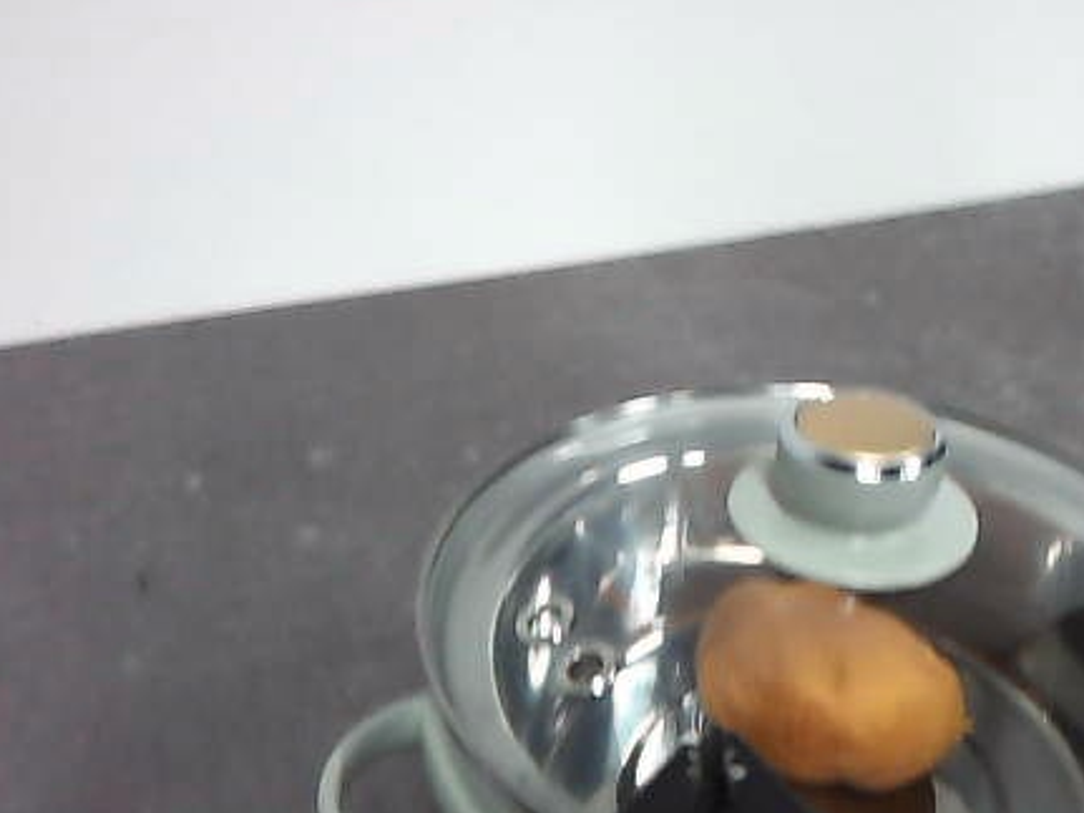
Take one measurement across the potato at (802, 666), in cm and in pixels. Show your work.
Physical size ≈ 9.2 cm
Endpoints: (716, 599), (934, 768)
Size in the image = √((934 − 716)² + (768 − 599)²) = 276 px
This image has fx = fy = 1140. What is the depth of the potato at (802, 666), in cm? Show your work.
Distance = focal length × physical size / size in the image = 1140 × 9.2 / 276 = 38.0 cm
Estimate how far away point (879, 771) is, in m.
0.363
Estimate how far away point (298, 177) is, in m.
0.728
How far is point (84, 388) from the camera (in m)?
0.680
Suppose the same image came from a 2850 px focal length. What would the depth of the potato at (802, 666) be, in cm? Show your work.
Distance = focal length × physical size / size in the image = 2850 × 9.2 / 276 = 95.0 cm
